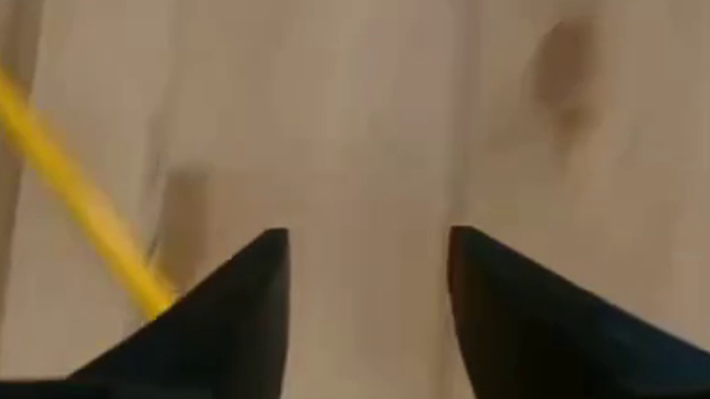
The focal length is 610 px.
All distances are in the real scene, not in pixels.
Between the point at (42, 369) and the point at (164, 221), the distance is 57 mm.
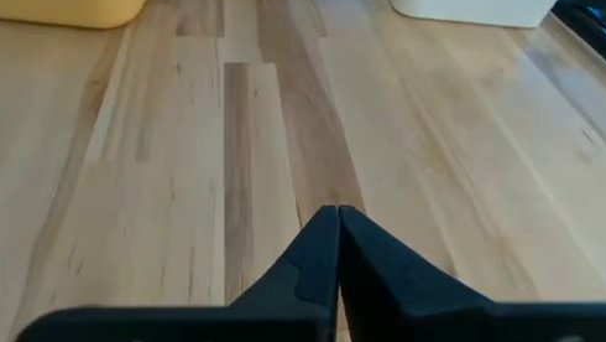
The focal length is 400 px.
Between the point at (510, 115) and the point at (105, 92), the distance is 327 mm.
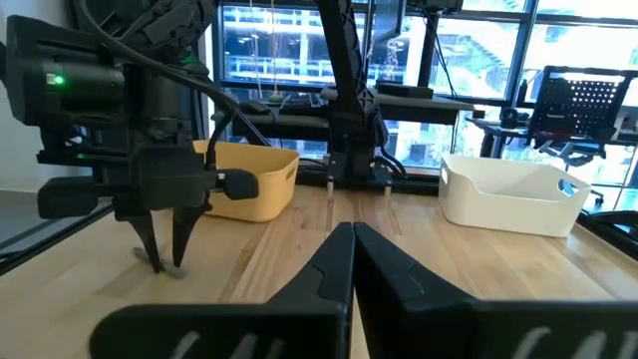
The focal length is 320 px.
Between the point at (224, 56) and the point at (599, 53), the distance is 3750 mm.
